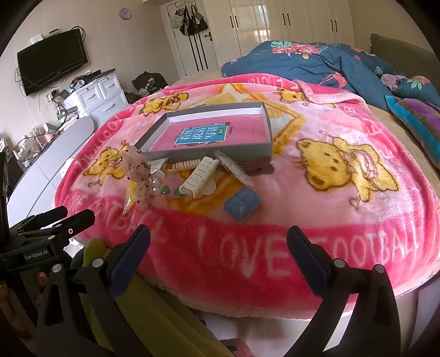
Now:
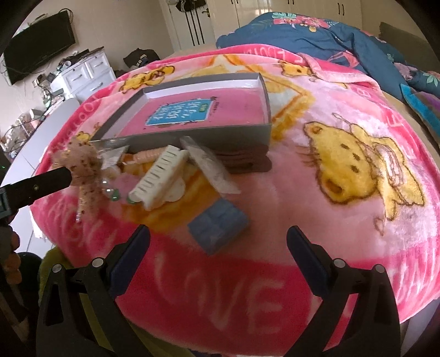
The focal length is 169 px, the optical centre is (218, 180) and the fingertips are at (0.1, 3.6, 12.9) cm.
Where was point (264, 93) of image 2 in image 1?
[267, 119]
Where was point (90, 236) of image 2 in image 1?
[140, 221]
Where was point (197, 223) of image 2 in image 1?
[230, 201]
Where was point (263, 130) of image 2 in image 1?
[267, 147]
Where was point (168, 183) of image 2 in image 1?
[206, 181]
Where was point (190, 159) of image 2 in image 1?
[221, 165]
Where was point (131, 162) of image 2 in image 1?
[171, 170]
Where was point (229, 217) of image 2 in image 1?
[250, 197]
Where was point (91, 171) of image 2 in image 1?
[148, 171]
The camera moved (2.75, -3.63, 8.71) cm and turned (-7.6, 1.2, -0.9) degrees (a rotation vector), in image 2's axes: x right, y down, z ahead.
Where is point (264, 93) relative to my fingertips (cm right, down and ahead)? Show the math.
Same point in image 1: (267, 119)
Lens distortion: too large to triangulate
Depth ≈ 25.0 cm
Right of the camera ≈ 7.8 cm
Down from the camera ≈ -14.6 cm
From the fingertips = (right, down, depth) − fingertips = (7.8, -14.6, 25.0) − (0.1, 3.6, 12.9) = (7.7, -18.2, 12.1) cm
Between the fingers? no
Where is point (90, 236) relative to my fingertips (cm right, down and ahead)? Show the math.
Same point in image 1: (140, 221)
Lens distortion: too large to triangulate
Depth ≈ 15.5 cm
Right of the camera ≈ -15.8 cm
Down from the camera ≈ 6.9 cm
From the fingertips = (right, down, depth) − fingertips = (-15.8, 6.9, 15.5) − (0.1, 3.6, 12.9) = (-15.9, 3.3, 2.6) cm
Between the fingers? no
